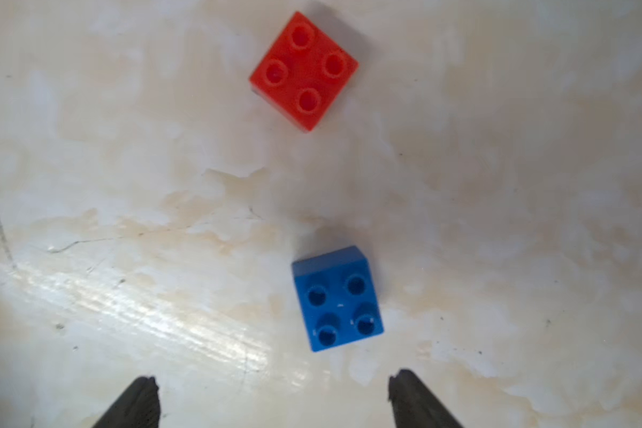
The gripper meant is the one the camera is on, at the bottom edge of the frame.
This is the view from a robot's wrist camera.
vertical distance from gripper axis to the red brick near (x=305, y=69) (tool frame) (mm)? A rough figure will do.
Up by 65mm
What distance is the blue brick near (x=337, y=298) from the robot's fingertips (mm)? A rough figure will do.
62mm
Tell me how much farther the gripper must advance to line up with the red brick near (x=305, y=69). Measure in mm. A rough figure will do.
87mm
